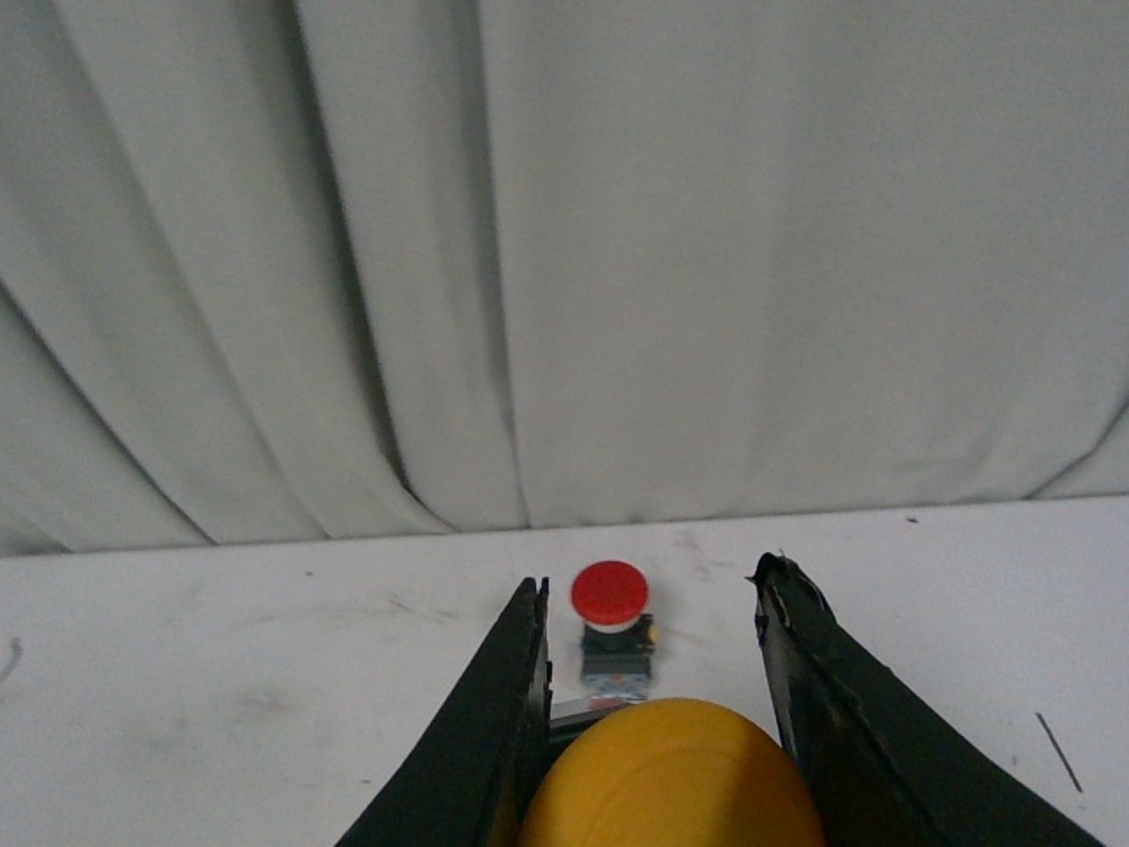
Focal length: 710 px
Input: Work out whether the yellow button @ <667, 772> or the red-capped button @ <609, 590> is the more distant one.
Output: The red-capped button
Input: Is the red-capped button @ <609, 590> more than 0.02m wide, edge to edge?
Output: Yes
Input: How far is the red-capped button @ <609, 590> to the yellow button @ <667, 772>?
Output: About 0.267m
